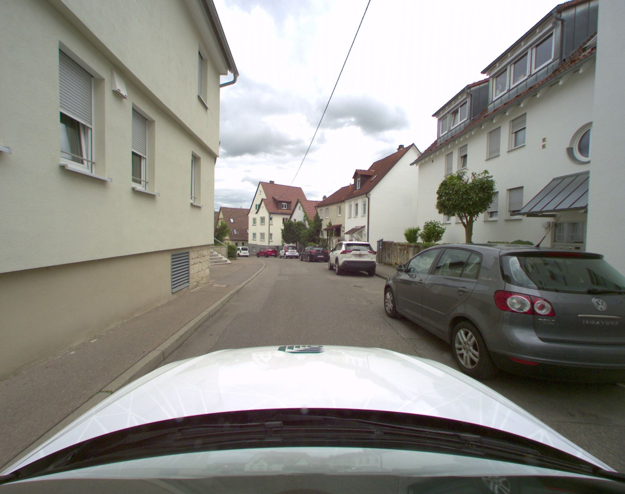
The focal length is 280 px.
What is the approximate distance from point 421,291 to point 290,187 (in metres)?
52.4

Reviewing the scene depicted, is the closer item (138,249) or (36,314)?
(36,314)

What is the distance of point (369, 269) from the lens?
12873mm

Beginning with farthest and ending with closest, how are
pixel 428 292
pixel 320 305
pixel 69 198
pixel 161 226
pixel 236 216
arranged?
pixel 236 216
pixel 320 305
pixel 161 226
pixel 428 292
pixel 69 198

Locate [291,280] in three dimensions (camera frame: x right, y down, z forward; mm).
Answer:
(-885, 1338, 11052)

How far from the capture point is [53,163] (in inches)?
118

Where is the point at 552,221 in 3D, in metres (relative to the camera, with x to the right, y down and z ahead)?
(8.03, -0.86, 9.73)

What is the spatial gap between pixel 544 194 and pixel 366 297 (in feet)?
22.8

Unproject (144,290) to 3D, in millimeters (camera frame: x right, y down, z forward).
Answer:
(-3302, 829, 5201)

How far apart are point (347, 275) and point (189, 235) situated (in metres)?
7.78

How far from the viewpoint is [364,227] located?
2463 centimetres

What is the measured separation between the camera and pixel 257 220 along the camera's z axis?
51762 mm

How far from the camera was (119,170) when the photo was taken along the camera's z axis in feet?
13.9

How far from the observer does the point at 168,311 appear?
17.7ft

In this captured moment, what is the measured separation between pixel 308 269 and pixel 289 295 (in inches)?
309

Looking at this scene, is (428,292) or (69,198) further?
(428,292)

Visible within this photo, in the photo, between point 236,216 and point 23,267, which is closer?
point 23,267

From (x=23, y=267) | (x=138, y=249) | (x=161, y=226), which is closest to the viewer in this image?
(x=23, y=267)

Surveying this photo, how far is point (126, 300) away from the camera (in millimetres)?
4584

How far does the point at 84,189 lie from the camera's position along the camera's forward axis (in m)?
3.50

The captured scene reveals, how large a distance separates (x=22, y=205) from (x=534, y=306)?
17.3ft

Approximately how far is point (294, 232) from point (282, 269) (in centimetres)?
2234

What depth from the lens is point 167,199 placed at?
19.7ft
